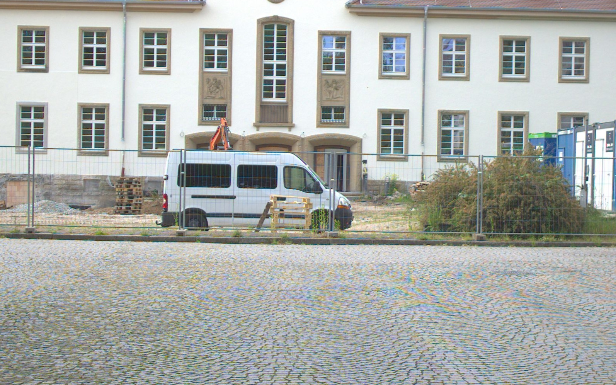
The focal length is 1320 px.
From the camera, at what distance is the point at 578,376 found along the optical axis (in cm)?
1009

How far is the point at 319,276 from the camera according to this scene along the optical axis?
62.0 ft

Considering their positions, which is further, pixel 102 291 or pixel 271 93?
pixel 271 93

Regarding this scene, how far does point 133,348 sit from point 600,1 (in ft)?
187

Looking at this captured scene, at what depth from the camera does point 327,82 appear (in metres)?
65.0

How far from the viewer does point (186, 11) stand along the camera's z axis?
64.8m

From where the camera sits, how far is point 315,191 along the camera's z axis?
33.6 meters

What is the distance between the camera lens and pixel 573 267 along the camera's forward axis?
21464 millimetres

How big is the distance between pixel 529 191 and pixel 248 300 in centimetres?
1794

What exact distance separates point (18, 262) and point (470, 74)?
46.5 meters

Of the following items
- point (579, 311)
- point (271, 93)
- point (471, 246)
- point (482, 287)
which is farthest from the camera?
point (271, 93)

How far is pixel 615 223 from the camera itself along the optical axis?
33.0 metres

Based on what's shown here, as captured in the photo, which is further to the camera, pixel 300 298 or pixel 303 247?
pixel 303 247

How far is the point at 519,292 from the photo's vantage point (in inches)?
677

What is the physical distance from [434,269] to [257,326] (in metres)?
8.47

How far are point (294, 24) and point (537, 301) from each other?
164ft

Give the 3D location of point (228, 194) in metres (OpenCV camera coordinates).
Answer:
(-2.21, 0.05, 36.58)

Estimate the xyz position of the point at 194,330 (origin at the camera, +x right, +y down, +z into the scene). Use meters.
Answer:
(-1.07, 1.29, 12.51)

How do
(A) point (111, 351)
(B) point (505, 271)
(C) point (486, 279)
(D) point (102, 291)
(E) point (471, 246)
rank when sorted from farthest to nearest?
(E) point (471, 246)
(B) point (505, 271)
(C) point (486, 279)
(D) point (102, 291)
(A) point (111, 351)

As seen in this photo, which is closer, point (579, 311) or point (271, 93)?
point (579, 311)

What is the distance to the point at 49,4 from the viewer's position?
6469cm

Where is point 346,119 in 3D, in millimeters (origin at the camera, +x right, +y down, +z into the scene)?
(1884, -3579, 65021)

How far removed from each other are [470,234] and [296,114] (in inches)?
1357
